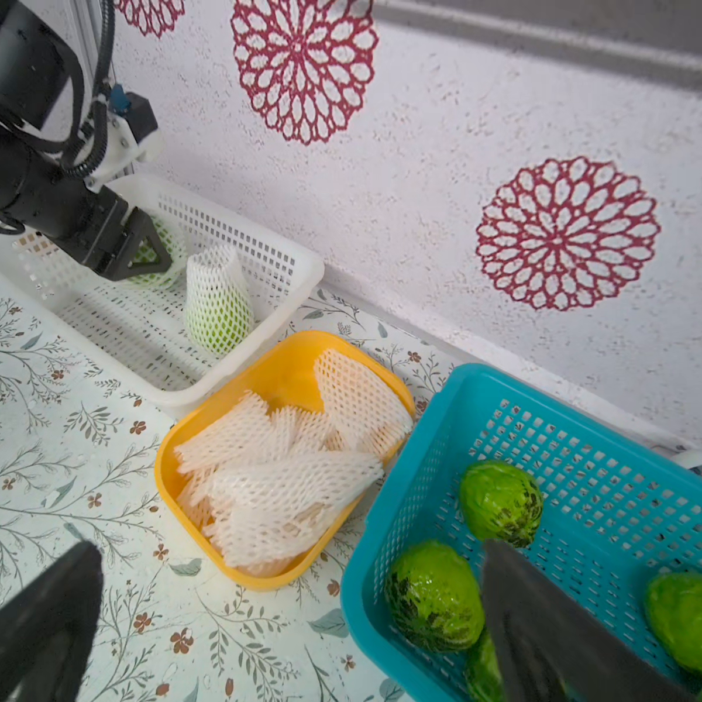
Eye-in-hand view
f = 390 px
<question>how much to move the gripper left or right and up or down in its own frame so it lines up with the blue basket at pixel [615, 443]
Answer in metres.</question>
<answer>To line the gripper up with the blue basket at pixel [615, 443] in its own frame, it should move 0.273 m right and 0.133 m down.</answer>
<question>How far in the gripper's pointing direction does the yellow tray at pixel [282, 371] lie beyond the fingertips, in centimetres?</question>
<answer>33.7 cm in the pointing direction.</answer>
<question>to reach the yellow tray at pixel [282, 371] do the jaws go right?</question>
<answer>no</answer>
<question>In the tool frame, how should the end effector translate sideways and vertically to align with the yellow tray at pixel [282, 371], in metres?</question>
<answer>The gripper should go 0.016 m left and 0.145 m down.</answer>
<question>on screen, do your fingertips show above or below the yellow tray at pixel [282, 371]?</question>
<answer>The fingertips appear below the yellow tray at pixel [282, 371] in the image.</answer>
